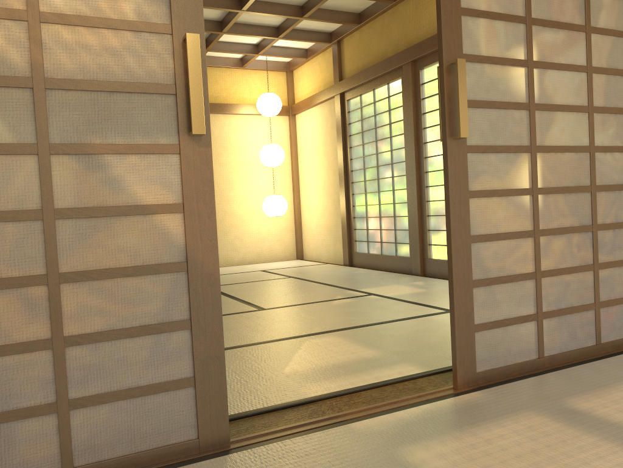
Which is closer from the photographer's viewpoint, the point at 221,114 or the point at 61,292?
the point at 61,292

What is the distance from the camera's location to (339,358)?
267 cm

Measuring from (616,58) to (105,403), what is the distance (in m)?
2.61

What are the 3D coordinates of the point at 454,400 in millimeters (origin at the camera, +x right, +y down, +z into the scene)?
(536, 622, 2017)

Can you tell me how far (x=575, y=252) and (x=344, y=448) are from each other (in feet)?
4.77

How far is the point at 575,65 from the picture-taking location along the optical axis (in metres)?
2.41

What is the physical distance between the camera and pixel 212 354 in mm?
1700

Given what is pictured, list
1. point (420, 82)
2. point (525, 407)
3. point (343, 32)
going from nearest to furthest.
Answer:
point (525, 407) → point (420, 82) → point (343, 32)

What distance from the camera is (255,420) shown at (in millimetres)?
1959

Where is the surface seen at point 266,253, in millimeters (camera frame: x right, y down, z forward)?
(-681, 301, 8216)

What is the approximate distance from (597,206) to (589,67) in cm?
63

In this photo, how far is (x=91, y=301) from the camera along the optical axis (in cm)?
155

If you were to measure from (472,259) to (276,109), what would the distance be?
5782 millimetres

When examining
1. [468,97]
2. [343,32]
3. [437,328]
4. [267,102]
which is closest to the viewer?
[468,97]

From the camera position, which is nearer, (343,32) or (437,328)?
(437,328)

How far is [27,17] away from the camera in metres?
1.47

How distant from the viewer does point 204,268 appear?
1.69 m

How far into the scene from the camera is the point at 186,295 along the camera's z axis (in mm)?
1673

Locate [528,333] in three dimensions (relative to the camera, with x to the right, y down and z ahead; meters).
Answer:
(0.93, 0.42, 2.32)

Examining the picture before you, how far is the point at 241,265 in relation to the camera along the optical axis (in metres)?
7.82

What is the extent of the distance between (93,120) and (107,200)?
23cm

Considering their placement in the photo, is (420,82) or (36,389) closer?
(36,389)

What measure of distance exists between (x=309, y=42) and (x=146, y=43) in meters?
5.67
